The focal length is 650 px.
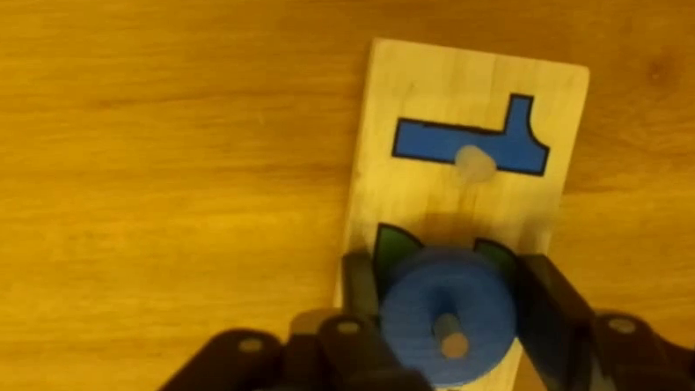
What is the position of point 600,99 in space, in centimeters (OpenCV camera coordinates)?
(6.8, -2.6, 17.6)

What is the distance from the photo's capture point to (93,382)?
189mm

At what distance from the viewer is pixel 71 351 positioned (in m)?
0.186

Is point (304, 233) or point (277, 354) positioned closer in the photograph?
point (277, 354)

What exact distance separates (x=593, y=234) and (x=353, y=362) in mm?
103

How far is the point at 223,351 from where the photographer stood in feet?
0.370

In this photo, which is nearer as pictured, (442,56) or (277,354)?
(277,354)

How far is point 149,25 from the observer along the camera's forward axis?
0.535ft

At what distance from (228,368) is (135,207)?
0.081 meters

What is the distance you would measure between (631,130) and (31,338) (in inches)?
7.04

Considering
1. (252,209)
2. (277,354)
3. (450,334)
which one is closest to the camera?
(277,354)

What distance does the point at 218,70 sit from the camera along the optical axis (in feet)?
0.548

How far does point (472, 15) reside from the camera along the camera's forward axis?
0.549 ft

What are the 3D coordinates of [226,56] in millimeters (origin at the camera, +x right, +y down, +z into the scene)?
(-31, -35, 166)

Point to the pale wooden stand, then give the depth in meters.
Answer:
(464, 200), 0.173 meters

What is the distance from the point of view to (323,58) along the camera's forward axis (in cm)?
16.8

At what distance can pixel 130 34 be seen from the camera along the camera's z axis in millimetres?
163

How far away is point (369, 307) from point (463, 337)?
0.106ft

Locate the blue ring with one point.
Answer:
(414, 315)
